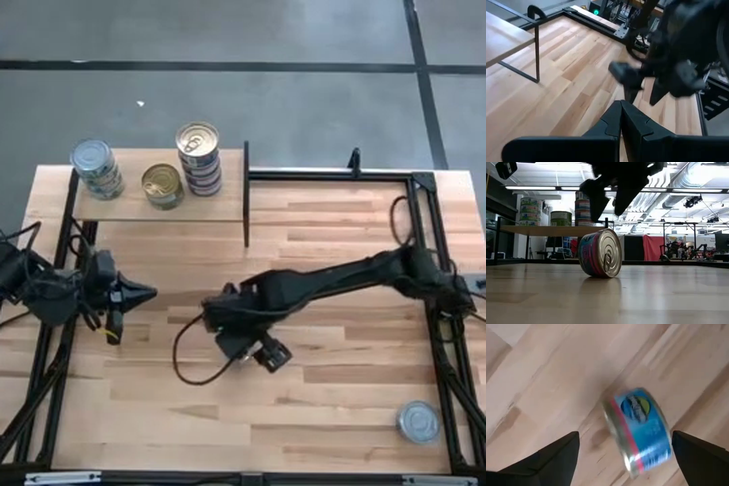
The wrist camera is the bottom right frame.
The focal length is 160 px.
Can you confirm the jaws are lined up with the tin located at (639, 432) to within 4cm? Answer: Yep
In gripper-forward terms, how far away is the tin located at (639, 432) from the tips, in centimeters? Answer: 3
